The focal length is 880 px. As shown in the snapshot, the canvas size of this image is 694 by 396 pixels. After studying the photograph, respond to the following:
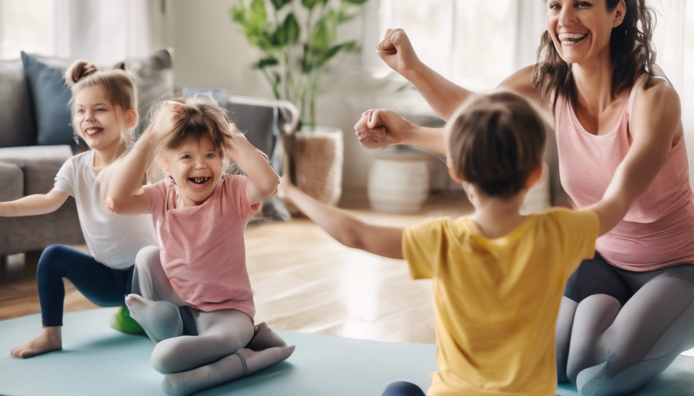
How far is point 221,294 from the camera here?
1912 mm

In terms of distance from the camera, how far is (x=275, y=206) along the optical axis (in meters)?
4.25

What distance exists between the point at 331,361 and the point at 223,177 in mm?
485

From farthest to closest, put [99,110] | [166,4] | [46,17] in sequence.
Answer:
[166,4] > [46,17] > [99,110]

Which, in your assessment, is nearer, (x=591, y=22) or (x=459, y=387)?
(x=459, y=387)

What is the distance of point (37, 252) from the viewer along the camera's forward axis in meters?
3.32

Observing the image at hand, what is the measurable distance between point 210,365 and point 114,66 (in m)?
0.97

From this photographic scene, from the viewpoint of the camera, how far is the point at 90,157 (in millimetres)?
2145

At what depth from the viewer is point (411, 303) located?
8.68ft

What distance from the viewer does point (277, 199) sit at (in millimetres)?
4299

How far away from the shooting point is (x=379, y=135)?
1618mm

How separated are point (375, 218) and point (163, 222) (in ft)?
8.26

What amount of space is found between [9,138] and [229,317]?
6.38ft

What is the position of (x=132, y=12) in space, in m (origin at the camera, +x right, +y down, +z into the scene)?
(-1.15, -0.99, 4.73)

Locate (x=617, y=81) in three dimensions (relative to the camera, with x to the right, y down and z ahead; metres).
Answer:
(0.56, -0.24, 1.79)

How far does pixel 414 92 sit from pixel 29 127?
7.16ft

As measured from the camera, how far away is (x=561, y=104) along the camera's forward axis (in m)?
1.88

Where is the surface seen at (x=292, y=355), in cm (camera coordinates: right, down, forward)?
(-13, 37, 206)

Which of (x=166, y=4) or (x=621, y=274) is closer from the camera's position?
(x=621, y=274)

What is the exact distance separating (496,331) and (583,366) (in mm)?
689

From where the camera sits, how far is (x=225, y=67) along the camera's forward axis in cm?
541

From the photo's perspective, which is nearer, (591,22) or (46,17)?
(591,22)

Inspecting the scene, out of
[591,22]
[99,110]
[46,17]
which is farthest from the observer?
[46,17]
